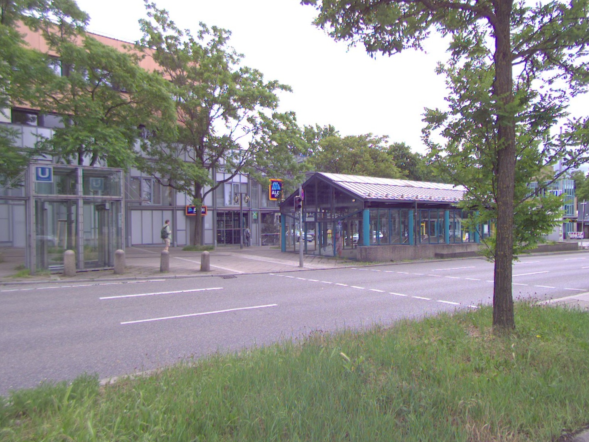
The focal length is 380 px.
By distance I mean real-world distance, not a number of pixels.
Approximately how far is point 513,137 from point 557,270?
1146cm

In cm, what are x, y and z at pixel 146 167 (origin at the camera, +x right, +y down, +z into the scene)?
(-971, -335, 2510)

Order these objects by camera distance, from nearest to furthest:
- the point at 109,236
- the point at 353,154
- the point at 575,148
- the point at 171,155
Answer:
the point at 575,148, the point at 109,236, the point at 171,155, the point at 353,154

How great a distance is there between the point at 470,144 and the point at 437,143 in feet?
1.84

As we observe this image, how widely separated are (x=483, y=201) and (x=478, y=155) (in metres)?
0.59

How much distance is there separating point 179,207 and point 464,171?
1062 inches

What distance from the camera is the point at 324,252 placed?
70.1 ft

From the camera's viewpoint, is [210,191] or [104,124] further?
[210,191]

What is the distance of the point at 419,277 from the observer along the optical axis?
11924 millimetres

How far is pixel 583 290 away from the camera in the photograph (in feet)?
28.8

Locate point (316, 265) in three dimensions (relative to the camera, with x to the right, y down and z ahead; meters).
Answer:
(0.94, 1.78, 16.16)

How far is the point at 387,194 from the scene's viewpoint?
65.3 ft

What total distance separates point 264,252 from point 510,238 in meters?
17.8

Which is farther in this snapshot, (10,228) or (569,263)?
(10,228)

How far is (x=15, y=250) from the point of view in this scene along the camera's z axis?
1947 centimetres

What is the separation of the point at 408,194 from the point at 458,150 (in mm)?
16486

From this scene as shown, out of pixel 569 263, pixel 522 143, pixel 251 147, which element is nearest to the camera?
pixel 522 143

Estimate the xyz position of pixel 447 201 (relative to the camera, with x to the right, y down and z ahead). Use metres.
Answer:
(1.93, -0.24, 4.86)

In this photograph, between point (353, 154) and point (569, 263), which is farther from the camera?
point (353, 154)

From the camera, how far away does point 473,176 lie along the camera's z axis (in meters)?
5.08

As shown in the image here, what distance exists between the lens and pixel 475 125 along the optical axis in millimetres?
4144

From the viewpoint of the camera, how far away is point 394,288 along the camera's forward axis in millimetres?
9342

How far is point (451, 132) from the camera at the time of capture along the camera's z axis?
4514 millimetres
